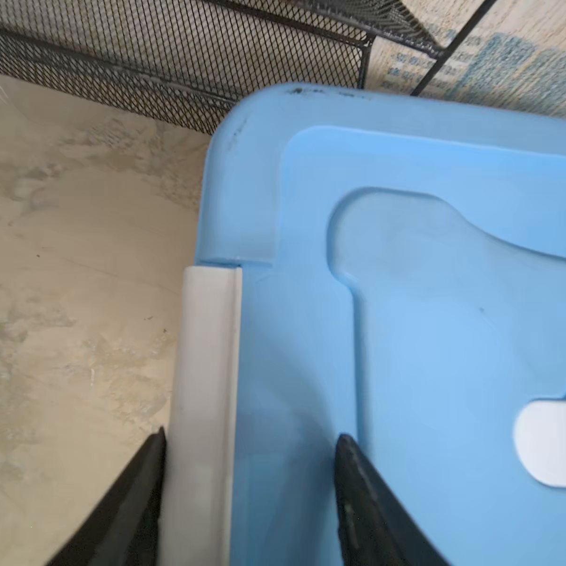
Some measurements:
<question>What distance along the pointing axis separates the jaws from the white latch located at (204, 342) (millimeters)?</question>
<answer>The forward distance from the fingertips along the tool axis to the white latch located at (204, 342) is 11 millimeters.</answer>
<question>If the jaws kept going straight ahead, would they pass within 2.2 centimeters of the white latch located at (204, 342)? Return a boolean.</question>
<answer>False</answer>
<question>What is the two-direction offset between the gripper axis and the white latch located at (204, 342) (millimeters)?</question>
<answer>The in-plane displacement from the gripper axis to the white latch located at (204, 342) amounts to 12 millimeters to the left and 31 millimeters up.</answer>
